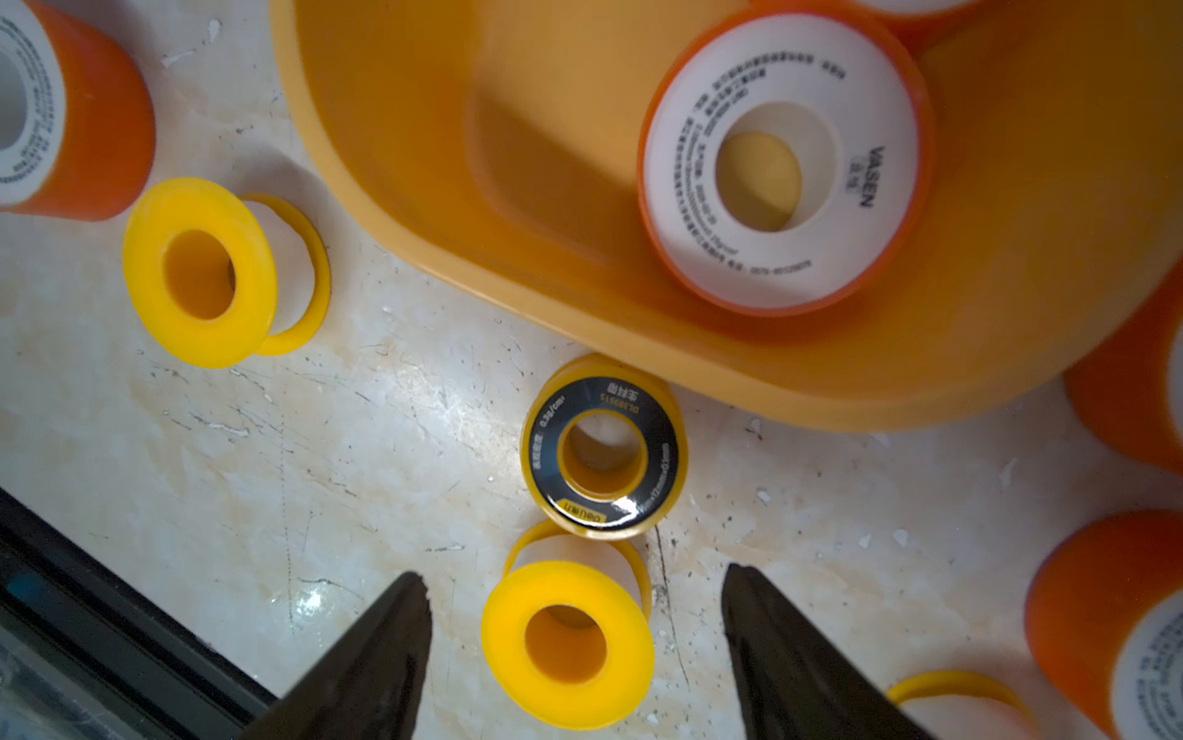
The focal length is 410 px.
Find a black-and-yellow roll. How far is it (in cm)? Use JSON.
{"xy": [601, 502], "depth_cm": 13.6}
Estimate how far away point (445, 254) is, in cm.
8.1
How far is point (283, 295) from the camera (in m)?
0.138
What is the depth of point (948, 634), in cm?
14.4
